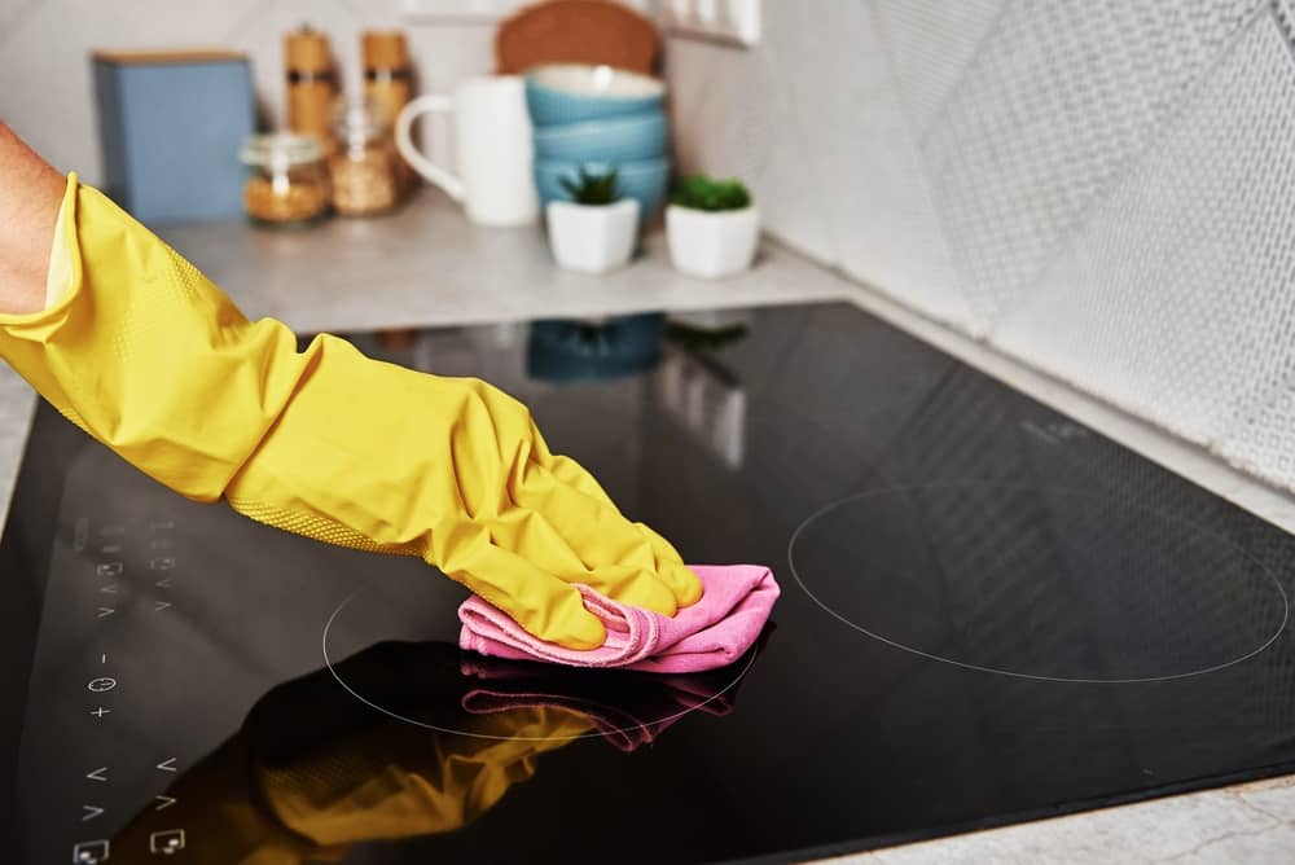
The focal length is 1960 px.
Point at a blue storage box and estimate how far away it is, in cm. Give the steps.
Position in the image: (174, 131)
Opposite edges: (162, 52), (187, 218)
Span in pixels = √((187 − 162)² + (218 − 52)²) = 168 px
True span ≈ 16.1 cm
Depth = focal length × true span ÷ span in pixels = 1960 × 16.1 ÷ 168 = 187.8 cm
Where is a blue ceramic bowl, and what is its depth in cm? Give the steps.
Position in the image: (588, 93)
Opposite edges: (526, 95), (664, 92)
Span in pixels = √((664 − 526)² + (95 − 92)²) = 138 px
True span ≈ 12.6 cm
Depth = focal length × true span ÷ span in pixels = 1960 × 12.6 ÷ 138 = 179.0 cm
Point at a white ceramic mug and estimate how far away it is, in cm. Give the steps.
Position in the image: (481, 149)
Opposite edges: (455, 89), (517, 224)
Span in pixels = √((517 − 455)² + (224 − 89)²) = 149 px
True span ≈ 14.3 cm
Depth = focal length × true span ÷ span in pixels = 1960 × 14.3 ÷ 149 = 188.1 cm
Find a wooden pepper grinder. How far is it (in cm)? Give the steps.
Position in the image: (389, 83)
Opposite edges: (380, 30), (405, 192)
Span in pixels = √((405 − 380)² + (192 − 30)²) = 164 px
True span ≈ 16.6 cm
Depth = focal length × true span ÷ span in pixels = 1960 × 16.6 ÷ 164 = 198.4 cm
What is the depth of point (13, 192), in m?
1.04
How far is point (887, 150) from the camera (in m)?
1.67
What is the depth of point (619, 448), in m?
1.36
